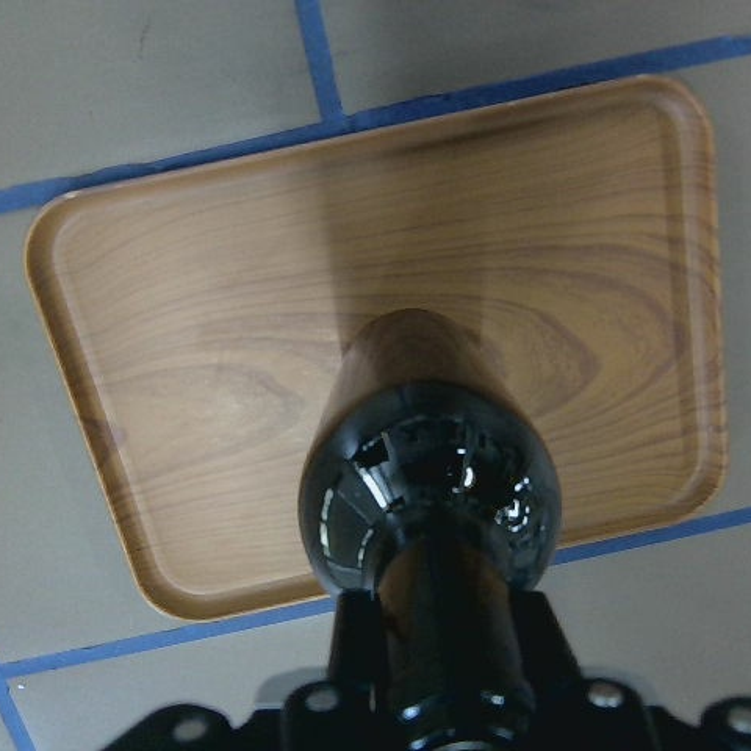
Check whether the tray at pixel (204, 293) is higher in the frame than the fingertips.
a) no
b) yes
b
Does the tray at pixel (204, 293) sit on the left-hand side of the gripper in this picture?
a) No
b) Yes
b
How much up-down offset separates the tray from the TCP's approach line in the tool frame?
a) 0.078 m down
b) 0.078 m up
b
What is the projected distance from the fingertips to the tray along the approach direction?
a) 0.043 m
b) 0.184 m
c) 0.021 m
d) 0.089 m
b
